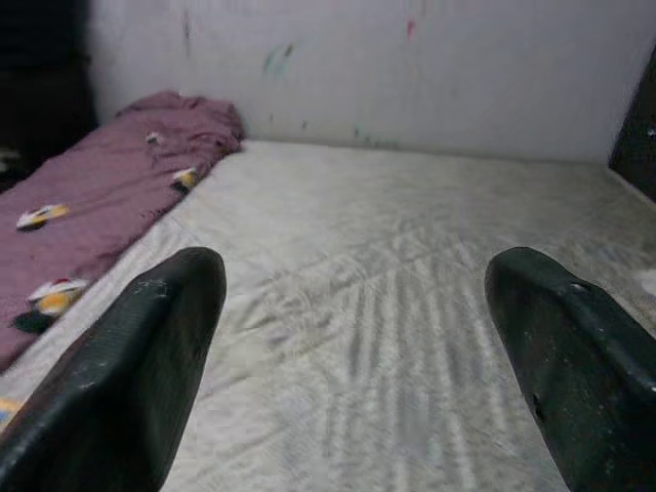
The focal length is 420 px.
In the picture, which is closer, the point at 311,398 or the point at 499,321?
the point at 499,321

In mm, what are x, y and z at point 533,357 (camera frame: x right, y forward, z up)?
(40, 82, -22)

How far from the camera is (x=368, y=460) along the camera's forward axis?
47.4cm

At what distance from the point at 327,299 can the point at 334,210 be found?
1.125 ft

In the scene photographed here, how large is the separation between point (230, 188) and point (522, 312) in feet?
3.572

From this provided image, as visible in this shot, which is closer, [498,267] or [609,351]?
[609,351]

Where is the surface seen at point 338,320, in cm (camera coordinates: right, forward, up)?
(1.4, 67.8, -12.2)

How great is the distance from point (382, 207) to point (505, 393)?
57.1cm

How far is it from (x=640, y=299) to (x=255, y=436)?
27.51 inches

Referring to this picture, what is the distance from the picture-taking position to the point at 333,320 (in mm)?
678

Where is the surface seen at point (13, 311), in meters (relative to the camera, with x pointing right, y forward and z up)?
(-0.497, 0.649, -0.103)

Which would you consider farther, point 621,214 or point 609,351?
point 621,214

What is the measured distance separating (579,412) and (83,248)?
0.905 metres

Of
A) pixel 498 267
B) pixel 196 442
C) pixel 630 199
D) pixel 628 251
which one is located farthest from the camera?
pixel 630 199

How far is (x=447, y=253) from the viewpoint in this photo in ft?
2.835

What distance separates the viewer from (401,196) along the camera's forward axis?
1.098 meters

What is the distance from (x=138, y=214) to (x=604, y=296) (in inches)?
39.09

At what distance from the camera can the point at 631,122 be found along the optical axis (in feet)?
4.044

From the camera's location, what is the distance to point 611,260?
858 mm

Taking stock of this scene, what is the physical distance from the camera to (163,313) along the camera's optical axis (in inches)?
2.72

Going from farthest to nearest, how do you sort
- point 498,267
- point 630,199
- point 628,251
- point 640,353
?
point 630,199 → point 628,251 → point 498,267 → point 640,353

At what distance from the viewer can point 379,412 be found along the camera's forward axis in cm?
53.1

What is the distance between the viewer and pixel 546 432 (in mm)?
78
